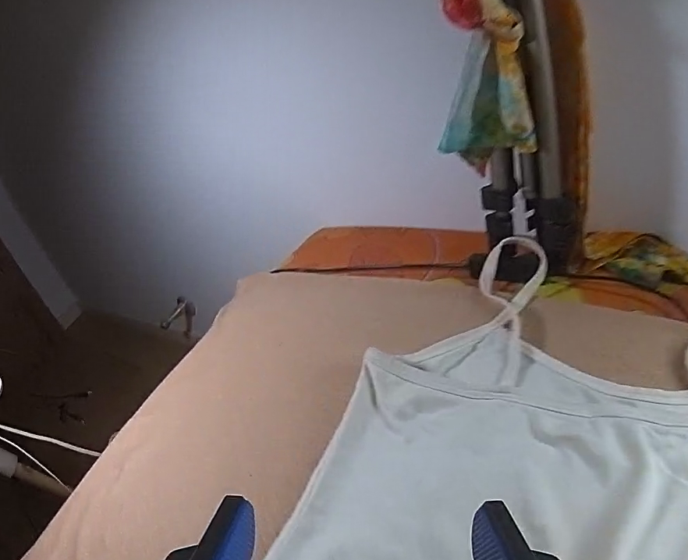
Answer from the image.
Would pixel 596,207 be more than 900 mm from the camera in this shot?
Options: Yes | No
No
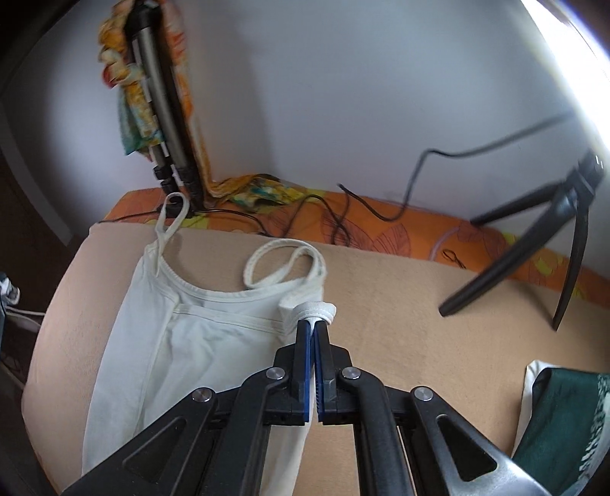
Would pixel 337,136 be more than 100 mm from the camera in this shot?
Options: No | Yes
Yes
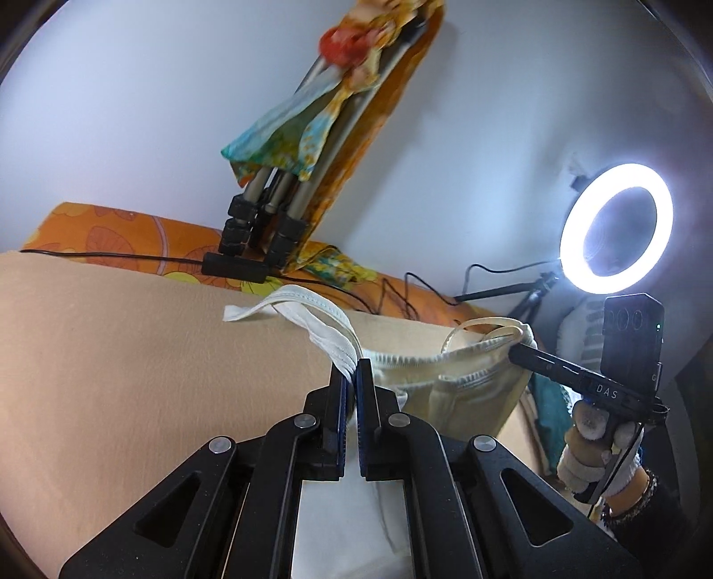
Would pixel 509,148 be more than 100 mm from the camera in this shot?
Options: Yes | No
Yes
